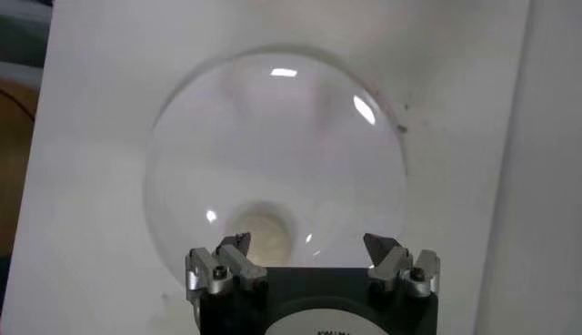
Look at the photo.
### Is the plate at column 273, row 137 nearer than 20 centimeters to the camera or not?
No

### What is the distance between the baozi at column 262, row 231 and the plate at column 273, row 137, measured point to point (centimetres)?
11.7 centimeters

### The baozi at column 262, row 231 — depth (centimetres)?
36.7 centimeters

### Distance between the point at column 131, row 132 and the point at column 53, row 25 please
Report lengths in centimetres.
15.2 centimeters

### The point at column 265, row 68 to the point at column 459, row 240, how far (centimetres)?
33.7 centimeters

### How far away from the viewer does the point at column 53, row 25 sit (centimetres)?
35.2 centimeters

### What depth does the camera see the point at column 131, row 132 at (centimetres)?
36.1 centimeters

